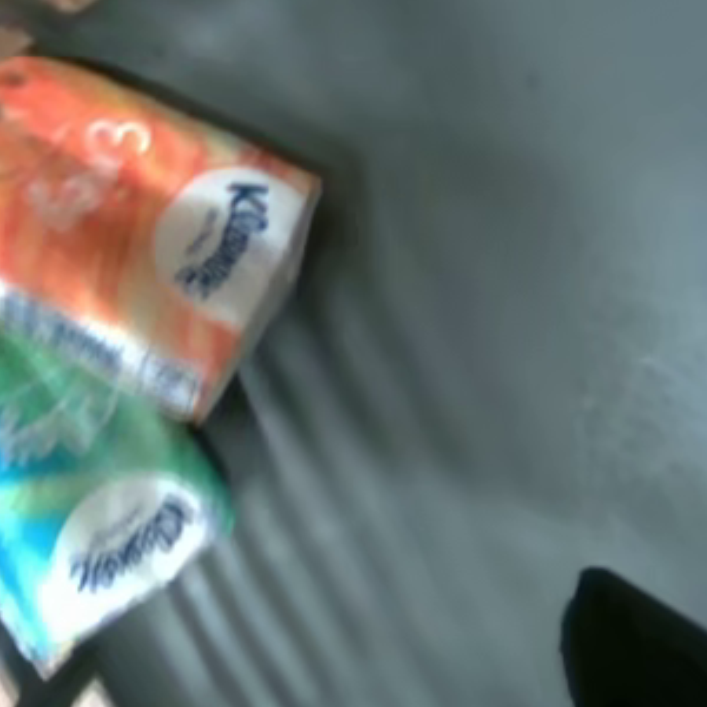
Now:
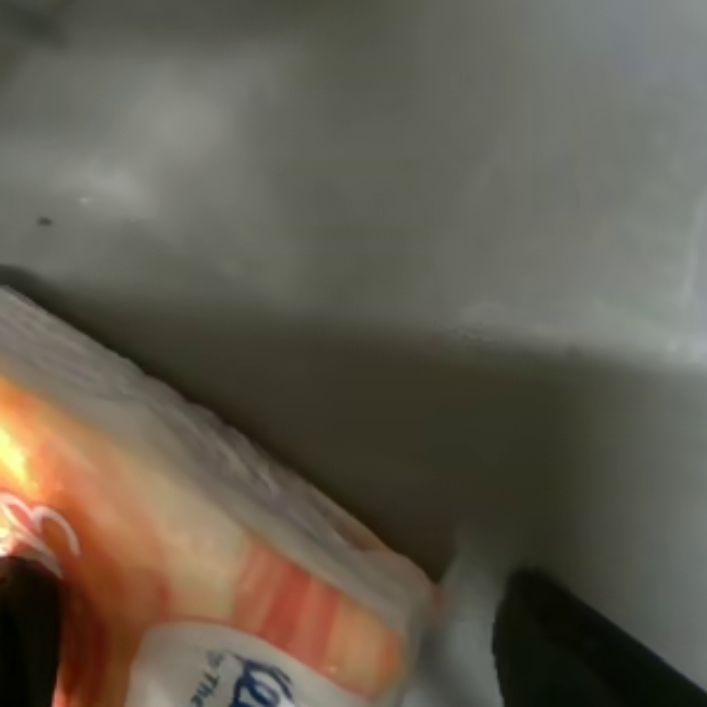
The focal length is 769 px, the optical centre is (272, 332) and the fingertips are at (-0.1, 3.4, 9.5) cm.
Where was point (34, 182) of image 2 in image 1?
[159, 22]
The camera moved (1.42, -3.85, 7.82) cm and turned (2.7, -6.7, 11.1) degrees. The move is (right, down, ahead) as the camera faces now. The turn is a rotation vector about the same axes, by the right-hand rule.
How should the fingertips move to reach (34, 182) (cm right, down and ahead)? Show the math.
Match in image 1: (159, 22)
Lens distortion: small
Corrected for the turn = (159, 22) rotated by (-2.7, 6.7, -11.1) degrees = (198, 85)
Shift in x = 198 - 34 = 164 px
Pixels from centre = 198 - 272 = -74 px
Depth = (focal length * move right - pixels from centre * move ahead) / shift = (769 * 1.42 - (-74) * 7.82) / 164 = (1091.98 - (-578.68)) / 164 = 1670.66 / 164 = 10.2 cm
Right of the camera = (x - centre x) * depth / focal length = (34 - 272) * 10.2 / 769 = -3.2 cm
Down from the camera = (y - centre y) * depth / focal length = (182 - 332) * 10.2 / 769 = -2.0 cm
Offset = (right, down, depth) - fingertips = (-3.2, -2.0, 10.2) - (-0.1, 3.4, 9.5) = (-3.1, -5.4, 0.7) cm
Would the fingertips close on that exact spot? no
